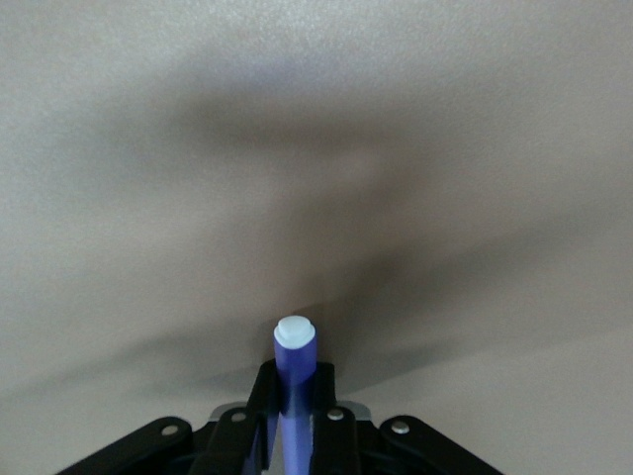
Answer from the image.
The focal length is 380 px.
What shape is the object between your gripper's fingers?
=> It is a long, thin cylinder.
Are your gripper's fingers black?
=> Yes, the gripper's fingers are black.
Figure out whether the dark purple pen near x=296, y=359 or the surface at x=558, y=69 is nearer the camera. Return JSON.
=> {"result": "surface at x=558, y=69"}
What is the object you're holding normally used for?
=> Writing or drawing.
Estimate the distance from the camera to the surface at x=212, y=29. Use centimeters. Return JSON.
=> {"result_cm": 10.0}
